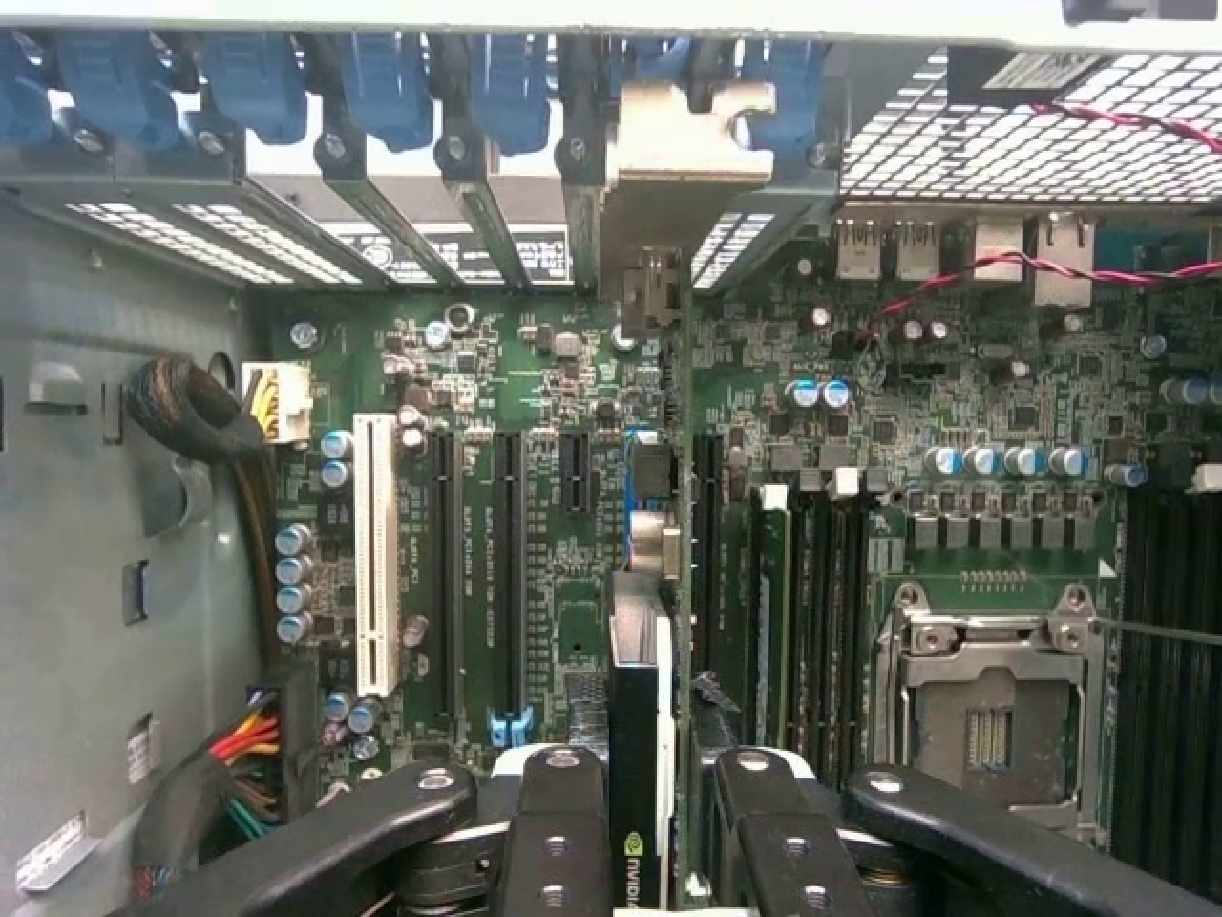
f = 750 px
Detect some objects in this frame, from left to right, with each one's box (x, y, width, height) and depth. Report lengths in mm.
blue plastic latch: [55, 31, 126, 120]; 111 mm
black cable bundle: [126, 355, 153, 310]; 173 mm
black cable bundle: [132, 747, 103, 151]; 182 mm
blue plastic latch: [202, 32, 105, 113]; 112 mm
white power connector: [242, 361, 71, 84]; 216 mm
green computer motherboard: [265, 241, 957, 605]; 242 mm
blue plastic latch: [340, 32, 93, 121]; 111 mm
white pci slot: [353, 415, 48, 282]; 226 mm
blue plastic latch: [470, 34, 80, 123]; 113 mm
blue plastic latch: [489, 707, 44, 42]; 232 mm
blue plastic latch: [628, 38, 63, 44]; 116 mm
blue plastic latch: [741, 40, 84, 124]; 112 mm

